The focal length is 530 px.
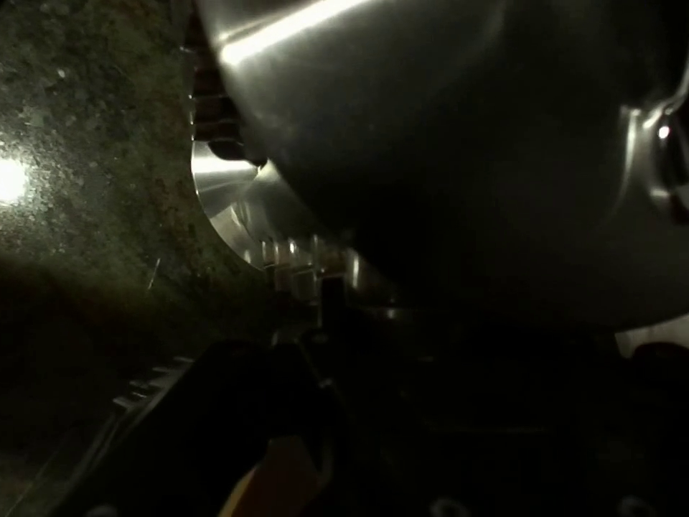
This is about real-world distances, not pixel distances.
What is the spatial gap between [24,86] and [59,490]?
1.022 feet

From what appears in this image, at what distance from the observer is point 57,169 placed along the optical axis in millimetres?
394

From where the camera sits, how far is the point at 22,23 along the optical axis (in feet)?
1.27

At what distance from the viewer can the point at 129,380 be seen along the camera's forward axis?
0.41 m

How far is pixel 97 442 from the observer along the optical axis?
15.82 inches

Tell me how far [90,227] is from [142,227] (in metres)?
0.04

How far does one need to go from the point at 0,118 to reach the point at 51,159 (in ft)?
0.15

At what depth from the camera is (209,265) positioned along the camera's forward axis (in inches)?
16.63

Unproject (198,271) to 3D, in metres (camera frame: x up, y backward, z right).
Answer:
(-0.010, -0.420, -0.118)

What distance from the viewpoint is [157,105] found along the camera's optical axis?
412 mm

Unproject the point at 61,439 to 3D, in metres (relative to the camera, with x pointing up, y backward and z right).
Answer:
(-0.140, -0.396, -0.220)

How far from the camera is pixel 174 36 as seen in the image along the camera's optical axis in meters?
0.41

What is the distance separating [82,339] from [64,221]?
0.303 ft

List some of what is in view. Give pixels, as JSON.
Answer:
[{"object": "wire handle", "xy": [688, 172]}]

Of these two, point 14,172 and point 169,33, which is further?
point 169,33

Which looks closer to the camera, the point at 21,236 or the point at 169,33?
the point at 21,236

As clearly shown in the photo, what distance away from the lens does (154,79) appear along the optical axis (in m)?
0.41
